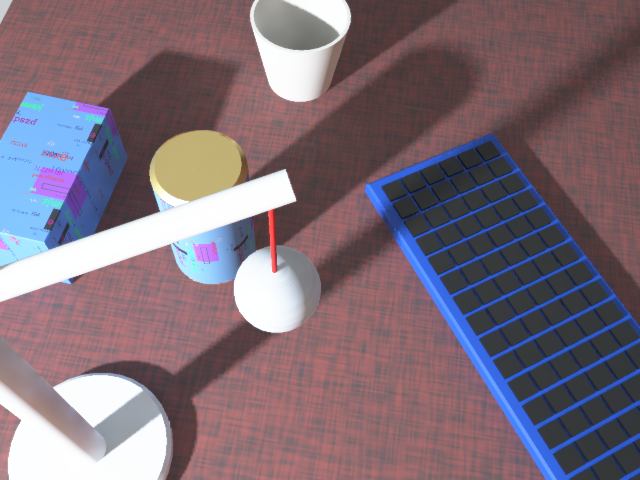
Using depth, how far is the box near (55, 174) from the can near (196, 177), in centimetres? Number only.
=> 13
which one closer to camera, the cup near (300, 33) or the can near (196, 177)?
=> can
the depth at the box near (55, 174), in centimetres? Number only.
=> 53
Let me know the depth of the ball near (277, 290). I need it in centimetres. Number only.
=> 32
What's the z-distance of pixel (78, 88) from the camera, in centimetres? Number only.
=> 65
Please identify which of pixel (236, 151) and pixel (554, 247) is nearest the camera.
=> pixel (236, 151)
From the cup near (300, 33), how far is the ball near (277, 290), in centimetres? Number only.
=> 40
